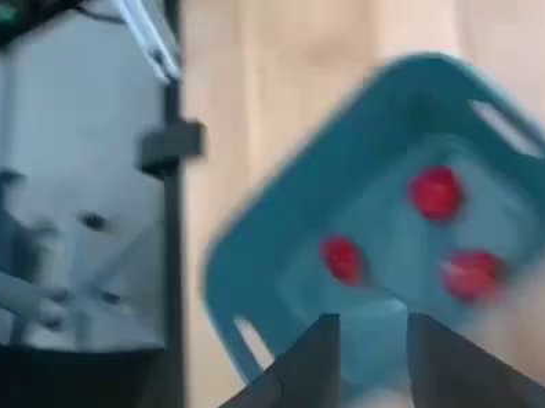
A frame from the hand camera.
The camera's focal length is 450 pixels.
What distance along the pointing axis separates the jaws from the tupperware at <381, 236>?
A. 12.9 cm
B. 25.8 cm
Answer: A
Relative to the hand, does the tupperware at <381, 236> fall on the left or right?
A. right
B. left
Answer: A
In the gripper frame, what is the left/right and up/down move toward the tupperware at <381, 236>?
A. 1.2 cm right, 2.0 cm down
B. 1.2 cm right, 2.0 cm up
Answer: A
